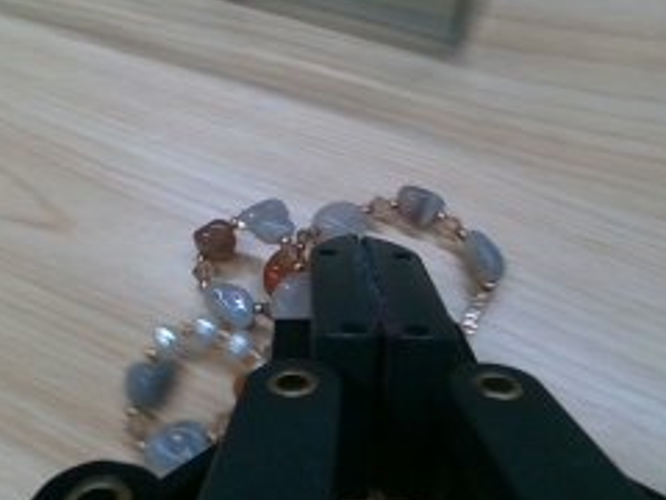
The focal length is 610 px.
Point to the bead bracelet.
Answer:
(228,309)

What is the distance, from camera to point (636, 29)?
153 millimetres

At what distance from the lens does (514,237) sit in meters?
0.12

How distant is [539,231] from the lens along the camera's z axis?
0.12 meters

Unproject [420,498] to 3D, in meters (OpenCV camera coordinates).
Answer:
(0.011, 0.033, 0.079)

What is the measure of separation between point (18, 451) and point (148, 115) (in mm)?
78

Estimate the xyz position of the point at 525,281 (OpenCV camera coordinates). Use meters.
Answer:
(0.037, 0.006, 0.117)

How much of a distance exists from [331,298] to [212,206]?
52 mm

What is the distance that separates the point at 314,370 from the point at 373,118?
0.263 ft

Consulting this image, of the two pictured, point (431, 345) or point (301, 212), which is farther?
point (301, 212)

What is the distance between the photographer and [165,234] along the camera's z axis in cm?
12.3

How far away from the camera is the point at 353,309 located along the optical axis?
0.08 meters

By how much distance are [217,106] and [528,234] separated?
0.07 metres

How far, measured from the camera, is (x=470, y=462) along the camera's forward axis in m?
0.07

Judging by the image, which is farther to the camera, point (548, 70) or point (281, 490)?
point (548, 70)

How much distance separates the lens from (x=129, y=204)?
0.13 m

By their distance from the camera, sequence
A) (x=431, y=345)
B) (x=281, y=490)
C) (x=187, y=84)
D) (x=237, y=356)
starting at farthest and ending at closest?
(x=187, y=84) > (x=237, y=356) > (x=431, y=345) > (x=281, y=490)

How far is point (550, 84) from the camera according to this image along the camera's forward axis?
144 mm
